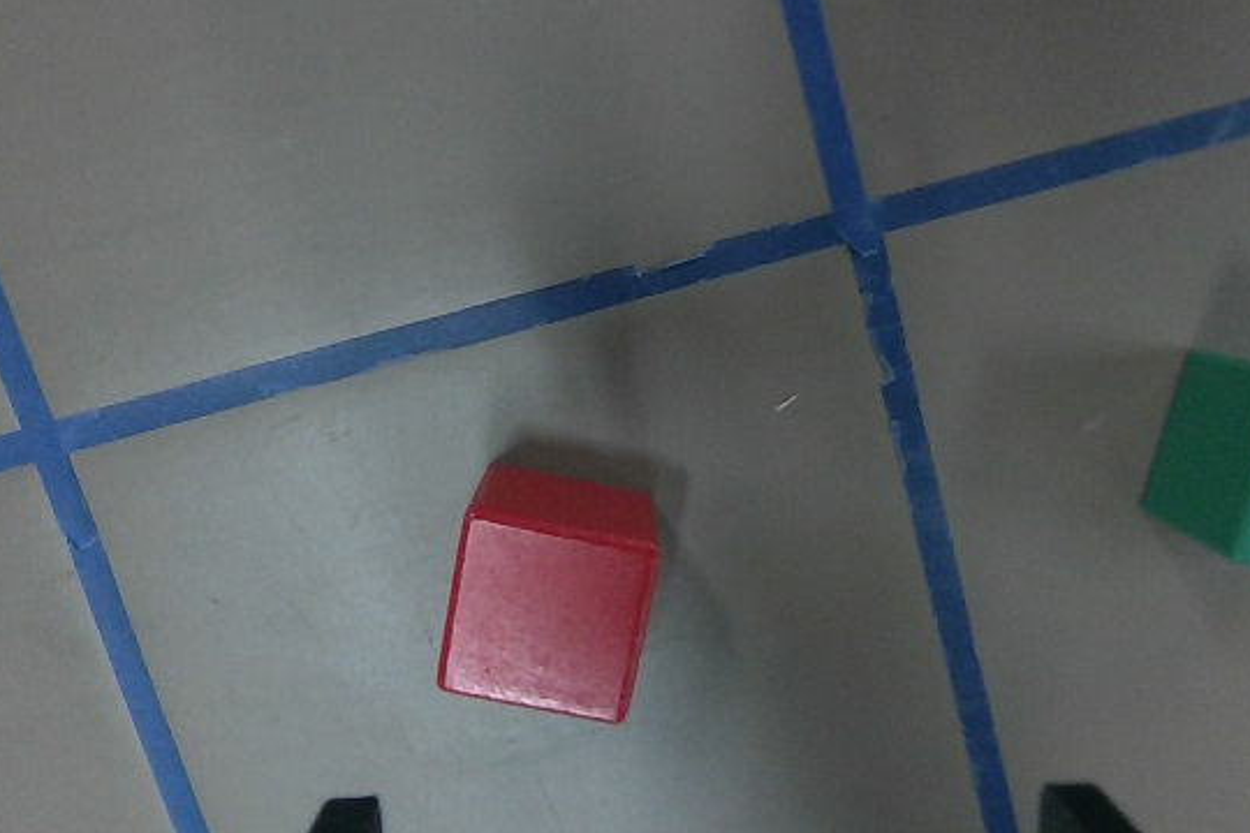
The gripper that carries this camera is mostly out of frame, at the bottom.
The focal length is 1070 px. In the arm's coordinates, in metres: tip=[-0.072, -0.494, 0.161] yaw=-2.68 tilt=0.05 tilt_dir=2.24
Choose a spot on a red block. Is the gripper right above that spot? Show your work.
Red block: at (559, 554)
Spot straight below the gripper: (660, 542)
Gap right in the image ≈ -0.026 m
Gap up in the image ≈ 0.012 m
Image right, in the arm's axes = (cos(yaw), sin(yaw)) = (cos(-2.68), sin(-2.68)) = (-0.895, -0.445)
Image up, in the arm's axes = (-sin(yaw), cos(yaw)) = (0.445, -0.895)
Move = gap right · image right + gap up · image up = -0.026 · (-0.895, -0.445) + 0.012 · (0.445, -0.895) = (0.029, 0.001) m
Target = tip + move = (-0.072, -0.494) + (0.029, 0.001) = (-0.043, -0.493) m
Distance to move = √(0.029² + 0.001²) = 0.029 m
Lined up (within 0.02 m)? 0.029 ≥ 0.02, so no
